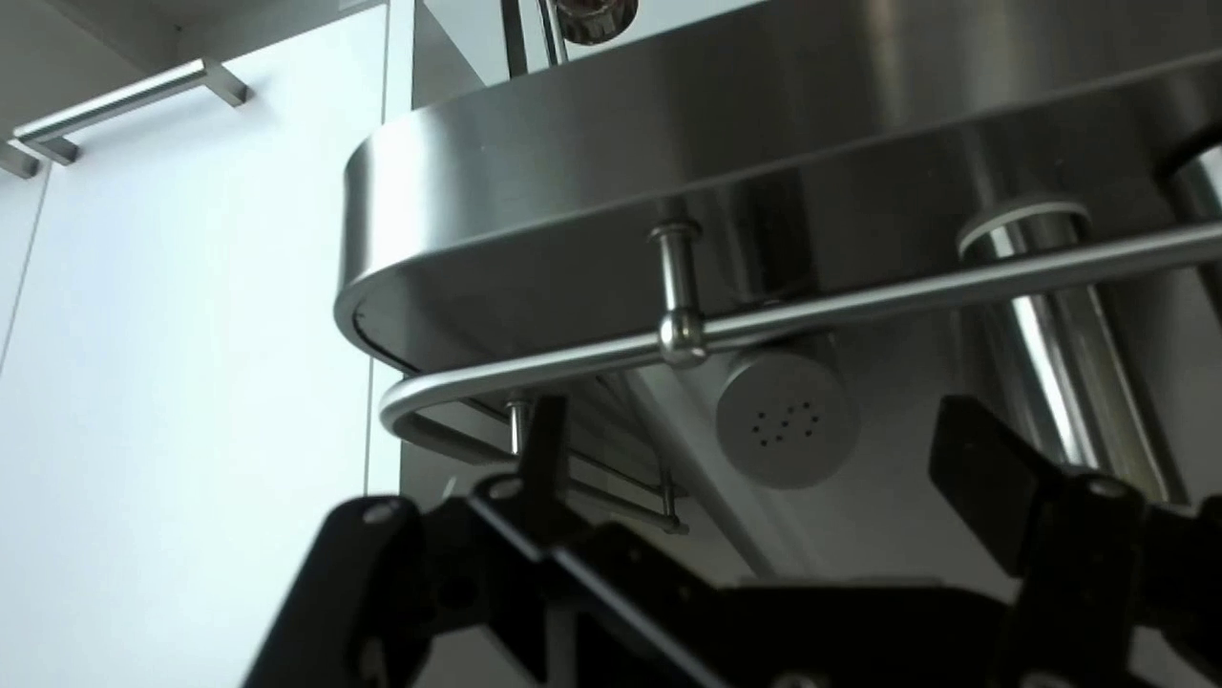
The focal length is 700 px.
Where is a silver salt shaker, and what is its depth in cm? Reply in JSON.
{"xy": [786, 420], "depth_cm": 17.6}
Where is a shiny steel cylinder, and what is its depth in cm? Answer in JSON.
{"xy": [1061, 353], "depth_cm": 17.8}
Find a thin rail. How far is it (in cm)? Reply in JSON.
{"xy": [859, 301], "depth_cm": 16.3}
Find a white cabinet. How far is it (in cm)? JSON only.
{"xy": [190, 316], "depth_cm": 44.5}
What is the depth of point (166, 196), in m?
0.491
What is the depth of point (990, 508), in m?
0.137
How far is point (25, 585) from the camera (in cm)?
41.6
